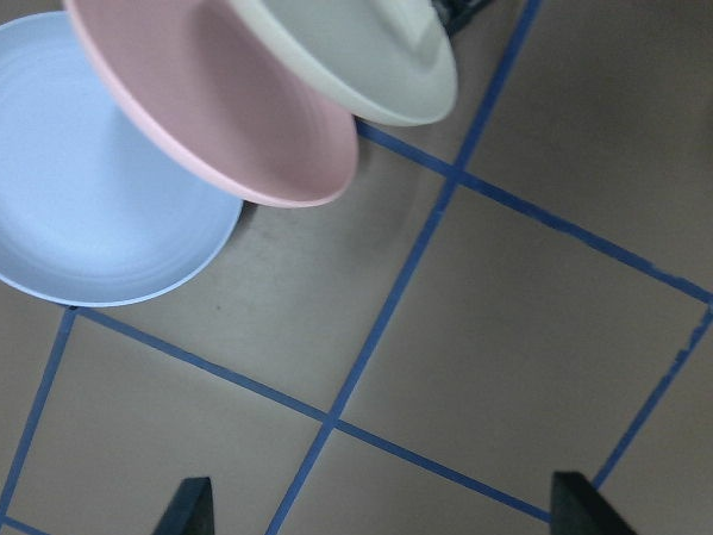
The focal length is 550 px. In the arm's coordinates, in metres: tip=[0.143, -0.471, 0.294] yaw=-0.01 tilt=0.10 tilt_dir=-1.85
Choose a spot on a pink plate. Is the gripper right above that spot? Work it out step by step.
Pink plate: at (214, 107)
Spot straight below the gripper: (362, 278)
Gap right in the picture ≈ -0.085 m
Gap up in the picture ≈ 0.125 m
Picture right, in the arm's axes = (cos(yaw), sin(yaw)) = (cos(-0.01), sin(-0.01)) = (1.000, -0.010)
Picture up, in the arm's axes = (-sin(yaw), cos(yaw)) = (0.010, 1.000)
Move = gap right · picture right + gap up · picture up = -0.085 · (1.000, -0.010) + 0.125 · (0.010, 1.000) = (-0.084, 0.126) m
Goal = tip + move = (0.143, -0.471) + (-0.084, 0.126) = (0.059, -0.345) m
Length of the move = √((-0.084)² + 0.126²) = 0.151 m
Lined up (within 0.02 m)? 0.151 ≥ 0.02, so no
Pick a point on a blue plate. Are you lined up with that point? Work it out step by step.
Blue plate: at (72, 192)
Spot straight below the gripper: (362, 278)
Gap right in the picture ≈ -0.213 m
Gap up in the picture ≈ 0.077 m
Picture right, in the arm's axes = (cos(yaw), sin(yaw)) = (cos(-0.01), sin(-0.01)) = (1.000, -0.010)
Picture up, in the arm's axes = (-sin(yaw), cos(yaw)) = (0.010, 1.000)
Move = gap right · picture right + gap up · picture up = -0.213 · (1.000, -0.010) + 0.077 · (0.010, 1.000) = (-0.212, 0.079) m
Goal = tip + move = (0.143, -0.471) + (-0.212, 0.079) = (-0.069, -0.392) m
Length of the move = √((-0.212)² + 0.079²) = 0.226 m
Lined up (within 0.02 m)? 0.226 ≥ 0.02, so no
